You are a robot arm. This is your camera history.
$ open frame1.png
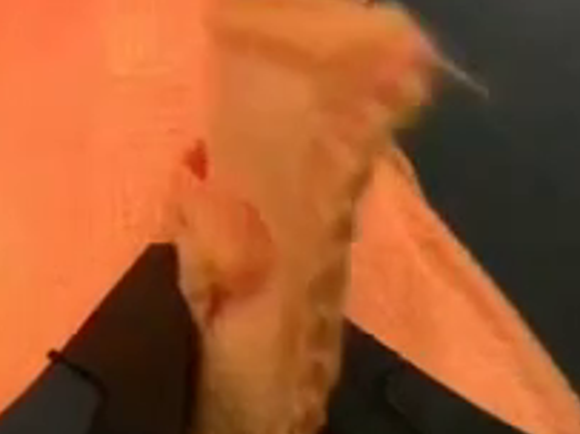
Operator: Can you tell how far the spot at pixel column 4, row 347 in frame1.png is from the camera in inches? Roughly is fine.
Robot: 4in
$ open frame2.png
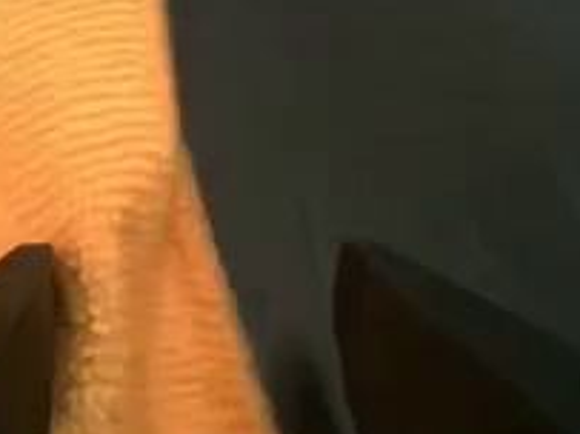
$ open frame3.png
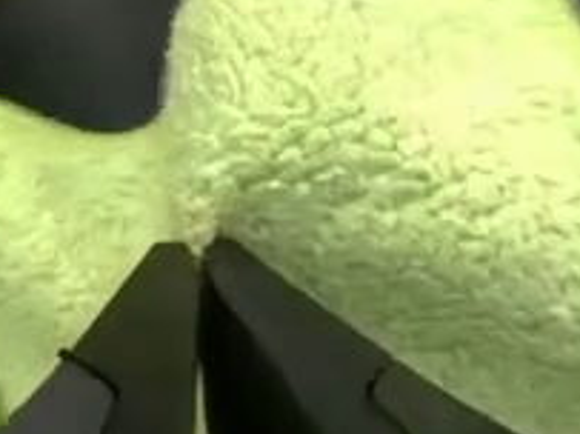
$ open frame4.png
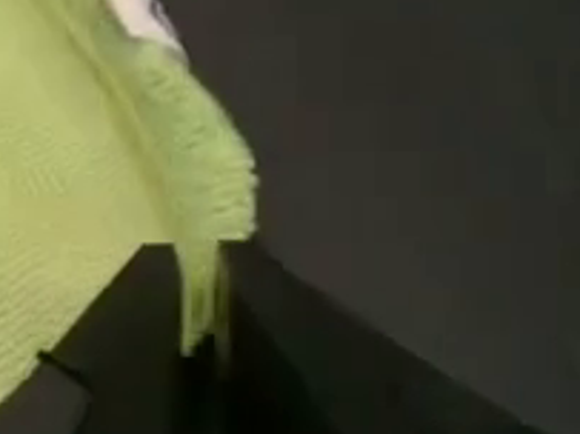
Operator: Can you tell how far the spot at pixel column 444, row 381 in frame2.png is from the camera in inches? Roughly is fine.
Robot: 3in
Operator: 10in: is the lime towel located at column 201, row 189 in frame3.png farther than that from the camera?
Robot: no
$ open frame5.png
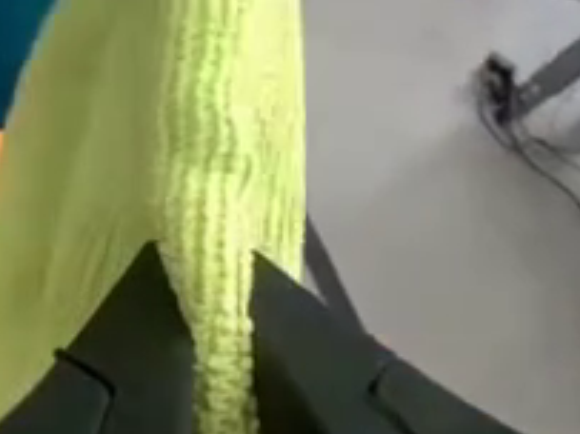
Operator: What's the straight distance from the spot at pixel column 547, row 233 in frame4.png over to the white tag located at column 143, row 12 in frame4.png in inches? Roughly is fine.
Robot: 3in
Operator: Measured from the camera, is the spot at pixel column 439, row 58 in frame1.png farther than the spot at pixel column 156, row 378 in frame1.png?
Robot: yes
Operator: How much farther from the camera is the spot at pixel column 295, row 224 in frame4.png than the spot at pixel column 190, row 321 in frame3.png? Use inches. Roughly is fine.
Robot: 3in
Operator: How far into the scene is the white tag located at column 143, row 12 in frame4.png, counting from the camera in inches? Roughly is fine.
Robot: 7in
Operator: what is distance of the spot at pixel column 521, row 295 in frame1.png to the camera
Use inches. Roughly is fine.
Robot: 6in
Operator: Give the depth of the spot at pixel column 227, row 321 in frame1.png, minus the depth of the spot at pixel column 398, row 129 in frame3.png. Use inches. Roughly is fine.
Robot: -1in
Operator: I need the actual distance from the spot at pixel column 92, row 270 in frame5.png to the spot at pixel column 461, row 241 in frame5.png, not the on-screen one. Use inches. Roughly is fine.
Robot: 82in
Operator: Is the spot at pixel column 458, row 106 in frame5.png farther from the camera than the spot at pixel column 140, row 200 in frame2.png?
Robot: yes
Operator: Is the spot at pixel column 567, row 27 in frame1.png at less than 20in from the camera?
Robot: yes
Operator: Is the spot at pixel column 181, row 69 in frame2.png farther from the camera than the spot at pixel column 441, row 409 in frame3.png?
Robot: yes
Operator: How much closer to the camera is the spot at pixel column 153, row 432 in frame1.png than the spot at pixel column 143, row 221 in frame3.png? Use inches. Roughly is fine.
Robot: 2in
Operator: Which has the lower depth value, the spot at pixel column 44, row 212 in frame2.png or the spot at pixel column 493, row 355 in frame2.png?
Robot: the spot at pixel column 493, row 355 in frame2.png
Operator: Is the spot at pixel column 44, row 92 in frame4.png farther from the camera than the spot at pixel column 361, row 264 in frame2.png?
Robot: yes
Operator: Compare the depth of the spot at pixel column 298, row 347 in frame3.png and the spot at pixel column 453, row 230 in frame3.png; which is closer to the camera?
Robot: the spot at pixel column 298, row 347 in frame3.png
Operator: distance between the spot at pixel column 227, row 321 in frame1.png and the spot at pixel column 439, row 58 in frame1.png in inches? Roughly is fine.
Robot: 4in
